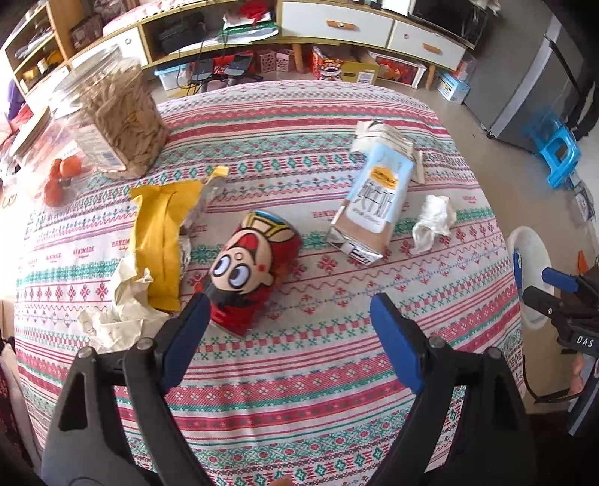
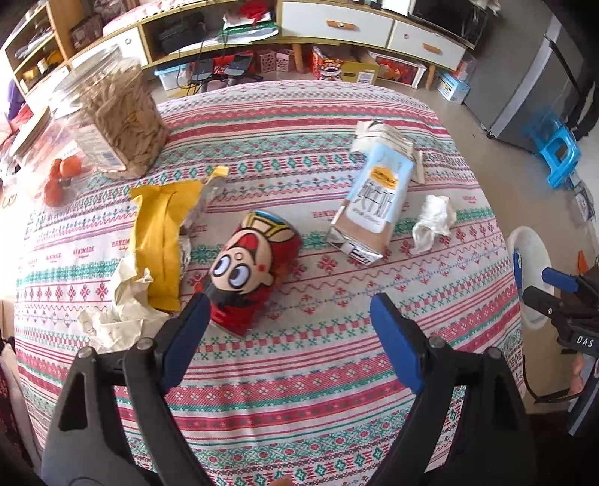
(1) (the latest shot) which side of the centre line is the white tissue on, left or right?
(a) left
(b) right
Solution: (b) right
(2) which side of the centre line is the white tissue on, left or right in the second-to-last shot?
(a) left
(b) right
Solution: (b) right
